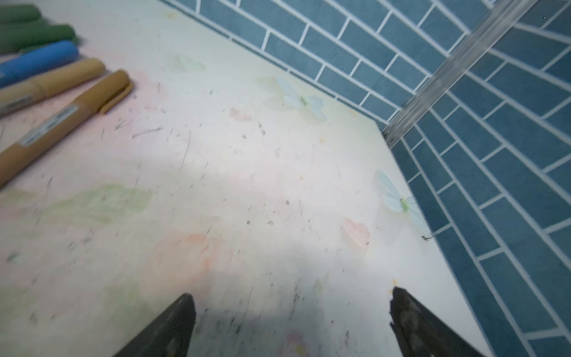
The distance from the camera to the pen cap at (108,89) is 17.4 cm.
From the lens, the spot at pixel (282,77) is about 39.8 cm away.
Along the camera's viewing axis, the spot at pixel (313,285) is 16.6 cm out.
The depth at the spot at pixel (343,151) is 33.4 cm.
From where the picture was taken, the spot at pixel (287,59) is about 41.8 cm away.
Of the spot at pixel (120,180) and the spot at pixel (70,304), the camera is closer to the spot at pixel (70,304).
